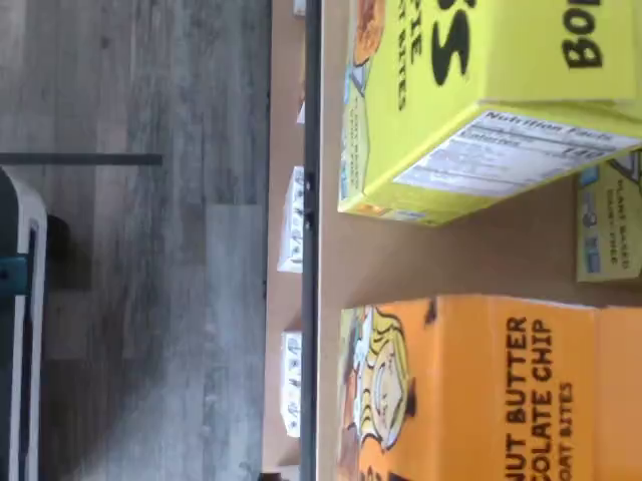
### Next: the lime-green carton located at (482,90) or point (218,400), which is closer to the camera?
The lime-green carton located at (482,90)

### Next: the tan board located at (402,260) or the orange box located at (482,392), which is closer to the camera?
The orange box

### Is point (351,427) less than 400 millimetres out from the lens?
Yes

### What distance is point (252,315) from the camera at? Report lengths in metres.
0.983 metres

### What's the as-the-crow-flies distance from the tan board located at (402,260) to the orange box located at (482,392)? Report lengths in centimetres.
15.7 centimetres

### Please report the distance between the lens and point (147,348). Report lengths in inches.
37.5 inches

